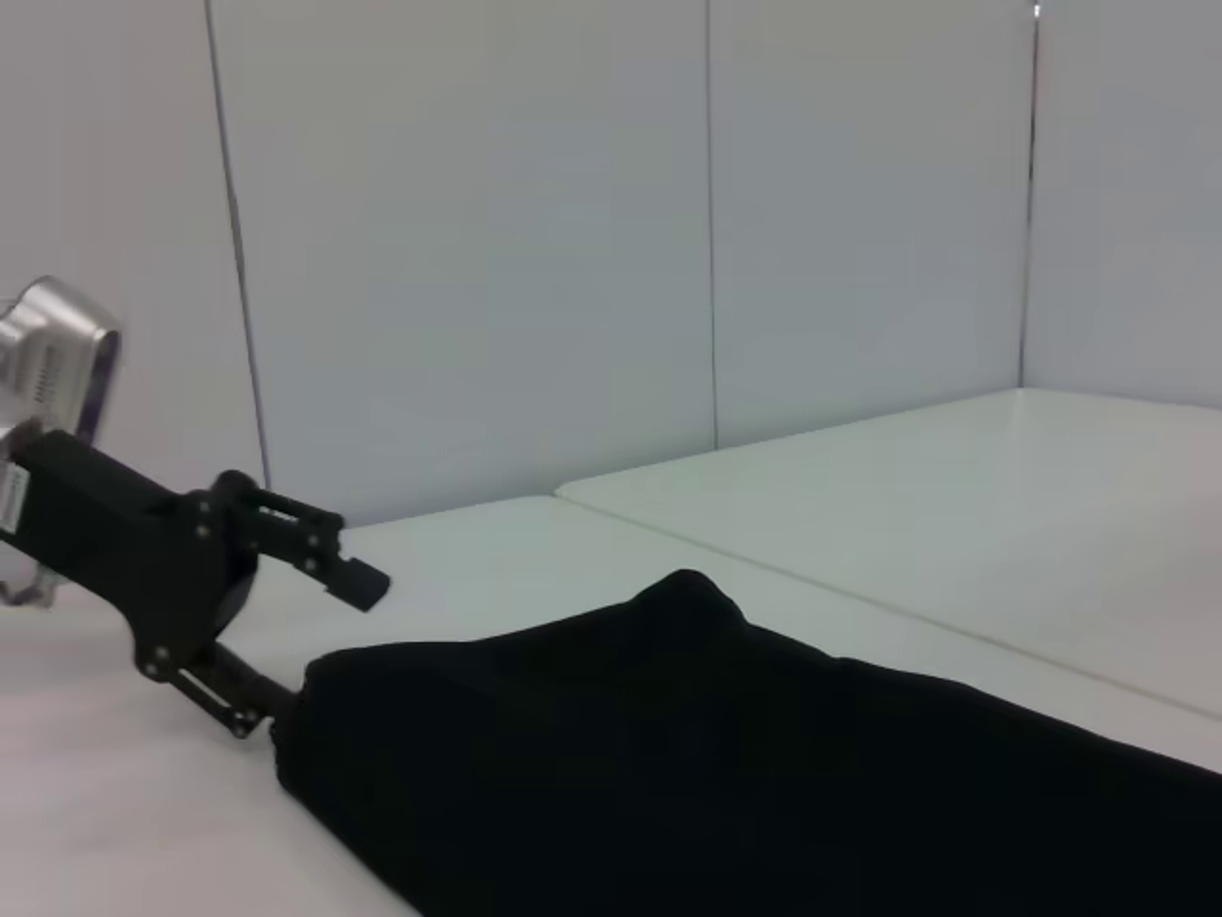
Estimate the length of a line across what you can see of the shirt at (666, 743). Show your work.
Physical size: about 32.3 cm
Edge pixels: (273, 743), (1116, 743)
Apparent size = 1116 - 273 = 843 px
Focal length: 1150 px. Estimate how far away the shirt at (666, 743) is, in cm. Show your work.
Distance from the camera = focal length * physical size / apparent size = 1150 * 32.3 / 843 = 44.1 cm
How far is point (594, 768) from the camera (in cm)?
42.8
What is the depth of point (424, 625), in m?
0.609
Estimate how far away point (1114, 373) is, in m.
1.125
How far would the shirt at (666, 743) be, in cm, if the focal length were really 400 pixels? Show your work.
Distance from the camera = focal length * physical size / apparent size = 400 * 32.3 / 843 = 15.3 cm
